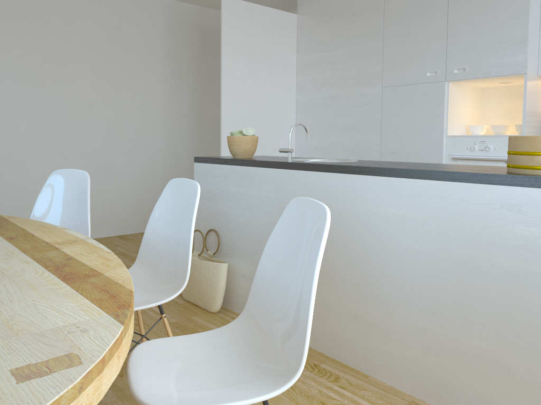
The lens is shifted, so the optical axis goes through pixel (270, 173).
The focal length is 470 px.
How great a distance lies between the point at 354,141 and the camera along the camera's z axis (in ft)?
14.5

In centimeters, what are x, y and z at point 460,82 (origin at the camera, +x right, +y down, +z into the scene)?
(151, -72, 372)

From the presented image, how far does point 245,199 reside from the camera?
277 cm

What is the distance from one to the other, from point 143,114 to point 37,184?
1345 mm

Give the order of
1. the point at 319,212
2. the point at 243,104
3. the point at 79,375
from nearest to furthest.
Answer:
the point at 79,375 < the point at 319,212 < the point at 243,104

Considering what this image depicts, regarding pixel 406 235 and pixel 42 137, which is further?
pixel 42 137

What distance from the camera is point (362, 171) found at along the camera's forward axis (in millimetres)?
2112

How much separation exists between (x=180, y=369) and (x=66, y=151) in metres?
4.07

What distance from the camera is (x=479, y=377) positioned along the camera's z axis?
1.74 metres

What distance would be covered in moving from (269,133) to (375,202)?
2800mm

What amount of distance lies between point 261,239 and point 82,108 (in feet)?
10.1

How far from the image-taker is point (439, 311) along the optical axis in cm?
185

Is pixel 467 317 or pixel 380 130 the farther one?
pixel 380 130

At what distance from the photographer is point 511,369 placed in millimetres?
1648

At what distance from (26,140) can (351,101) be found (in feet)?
10.3

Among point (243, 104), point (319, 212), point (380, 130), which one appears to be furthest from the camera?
point (243, 104)

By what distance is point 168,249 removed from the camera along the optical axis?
6.40 feet

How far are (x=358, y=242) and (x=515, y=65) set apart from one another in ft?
6.77

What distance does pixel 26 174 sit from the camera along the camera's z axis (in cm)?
455

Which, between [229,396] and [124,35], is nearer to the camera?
[229,396]

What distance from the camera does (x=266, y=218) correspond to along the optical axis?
2.63 meters

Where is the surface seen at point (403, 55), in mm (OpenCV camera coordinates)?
(1135, -1001, 3980)

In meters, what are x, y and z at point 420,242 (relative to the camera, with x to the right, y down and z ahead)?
(0.61, 0.28, 1.90)
